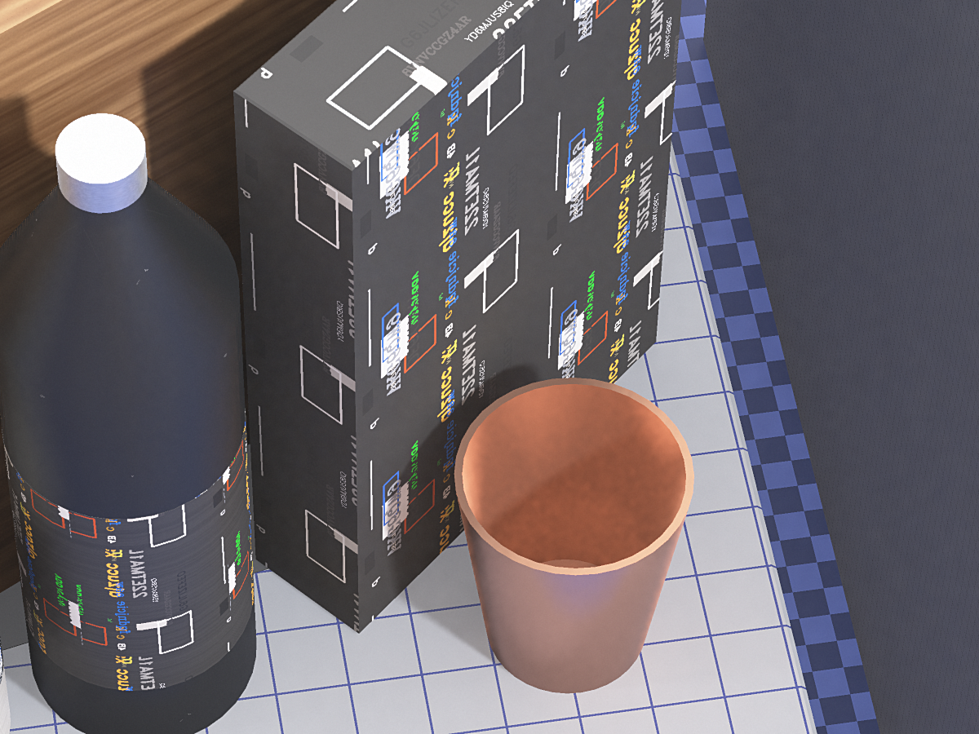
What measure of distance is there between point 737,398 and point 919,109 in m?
0.490

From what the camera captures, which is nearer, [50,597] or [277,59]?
[277,59]

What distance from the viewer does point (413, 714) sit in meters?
1.763

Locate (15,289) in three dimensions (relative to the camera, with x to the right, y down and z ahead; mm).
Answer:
(-163, -27, 1567)

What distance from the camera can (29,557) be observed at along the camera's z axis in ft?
5.510

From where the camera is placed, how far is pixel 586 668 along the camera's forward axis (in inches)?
68.91

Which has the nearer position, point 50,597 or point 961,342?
point 50,597

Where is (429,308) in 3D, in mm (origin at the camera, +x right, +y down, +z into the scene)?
(-22, -21, 1664)

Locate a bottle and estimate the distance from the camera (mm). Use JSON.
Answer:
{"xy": [126, 445], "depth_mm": 1590}

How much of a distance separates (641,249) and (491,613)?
162mm

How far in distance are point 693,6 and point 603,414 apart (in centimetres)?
125.5

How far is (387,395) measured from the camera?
5.498 feet

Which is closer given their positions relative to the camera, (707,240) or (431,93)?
(431,93)

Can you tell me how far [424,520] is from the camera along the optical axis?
1.772 m

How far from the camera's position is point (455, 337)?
66.83 inches

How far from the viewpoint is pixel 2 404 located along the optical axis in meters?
1.617

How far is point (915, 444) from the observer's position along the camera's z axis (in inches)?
95.85

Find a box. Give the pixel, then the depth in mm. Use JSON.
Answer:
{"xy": [436, 255], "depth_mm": 1642}

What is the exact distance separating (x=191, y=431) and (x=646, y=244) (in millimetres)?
270
